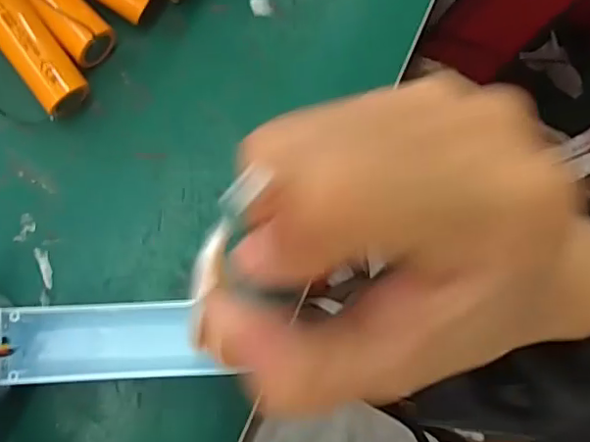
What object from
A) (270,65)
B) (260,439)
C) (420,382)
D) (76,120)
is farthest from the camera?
(260,439)

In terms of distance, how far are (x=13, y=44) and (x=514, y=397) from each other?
0.763ft

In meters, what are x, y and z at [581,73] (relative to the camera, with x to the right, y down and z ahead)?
(0.504, -0.272, 1.139)

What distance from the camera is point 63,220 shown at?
0.229 metres

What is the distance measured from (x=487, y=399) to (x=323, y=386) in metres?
0.099

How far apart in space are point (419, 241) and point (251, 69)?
0.581 ft

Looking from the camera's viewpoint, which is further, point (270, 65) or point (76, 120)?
point (270, 65)

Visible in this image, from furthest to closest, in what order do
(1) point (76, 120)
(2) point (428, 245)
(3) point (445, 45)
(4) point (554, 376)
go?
(3) point (445, 45) → (1) point (76, 120) → (4) point (554, 376) → (2) point (428, 245)

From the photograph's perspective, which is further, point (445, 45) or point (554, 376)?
point (445, 45)

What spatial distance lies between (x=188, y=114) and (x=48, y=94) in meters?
0.064

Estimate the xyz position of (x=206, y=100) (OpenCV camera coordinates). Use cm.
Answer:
(-4.3, -5.7, 25.4)

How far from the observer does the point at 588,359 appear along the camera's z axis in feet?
0.638

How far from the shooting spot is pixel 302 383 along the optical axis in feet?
0.391

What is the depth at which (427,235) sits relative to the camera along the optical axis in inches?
4.13

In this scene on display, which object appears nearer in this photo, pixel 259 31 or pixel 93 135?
pixel 93 135

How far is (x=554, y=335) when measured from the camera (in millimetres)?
173

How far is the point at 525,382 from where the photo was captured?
0.648 feet

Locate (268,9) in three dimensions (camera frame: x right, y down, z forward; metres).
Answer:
(-0.015, -0.103, 0.268)

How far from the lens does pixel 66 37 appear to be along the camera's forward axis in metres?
0.229

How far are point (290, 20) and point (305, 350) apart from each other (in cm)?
19.3

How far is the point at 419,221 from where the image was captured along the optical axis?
104mm

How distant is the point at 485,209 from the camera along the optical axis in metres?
0.106
